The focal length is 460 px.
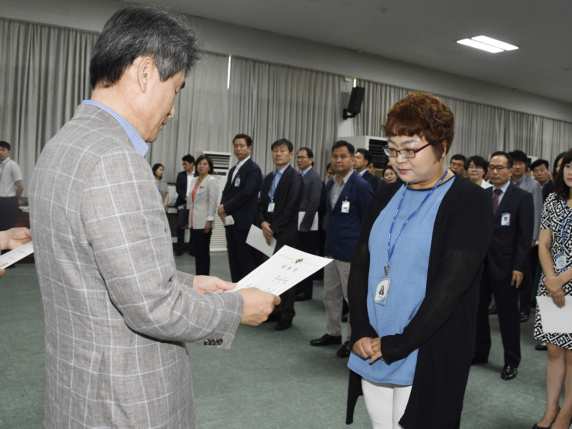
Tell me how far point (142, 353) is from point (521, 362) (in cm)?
348

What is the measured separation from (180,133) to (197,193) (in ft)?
11.0

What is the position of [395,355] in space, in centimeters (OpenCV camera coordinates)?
(34, 44, 144)

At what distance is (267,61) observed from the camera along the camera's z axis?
9.05 m

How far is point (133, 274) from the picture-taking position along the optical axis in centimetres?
82

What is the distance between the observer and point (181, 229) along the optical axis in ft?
27.4

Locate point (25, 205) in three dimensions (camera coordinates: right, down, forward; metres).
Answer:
(-3.91, -0.14, 6.97)

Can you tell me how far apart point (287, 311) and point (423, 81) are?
8.32 meters

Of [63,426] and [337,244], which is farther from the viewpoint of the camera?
[337,244]

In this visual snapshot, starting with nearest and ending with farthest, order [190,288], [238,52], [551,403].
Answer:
[190,288]
[551,403]
[238,52]

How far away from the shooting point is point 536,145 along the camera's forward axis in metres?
13.3

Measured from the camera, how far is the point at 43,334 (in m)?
3.65

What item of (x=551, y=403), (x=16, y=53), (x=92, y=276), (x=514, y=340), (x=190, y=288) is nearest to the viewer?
(x=92, y=276)

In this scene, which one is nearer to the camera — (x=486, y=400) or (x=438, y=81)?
(x=486, y=400)

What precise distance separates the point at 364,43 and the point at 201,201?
563 centimetres

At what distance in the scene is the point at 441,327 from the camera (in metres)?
1.45

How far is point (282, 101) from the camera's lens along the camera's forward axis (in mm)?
9406

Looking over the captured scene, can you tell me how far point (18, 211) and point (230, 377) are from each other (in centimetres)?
503

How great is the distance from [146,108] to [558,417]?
2501 mm

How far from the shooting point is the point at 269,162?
9288mm

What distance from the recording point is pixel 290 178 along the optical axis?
4305 mm

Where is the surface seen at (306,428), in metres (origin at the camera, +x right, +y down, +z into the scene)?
(0.11, 1.10, 2.40)

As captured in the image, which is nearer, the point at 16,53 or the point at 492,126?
the point at 16,53
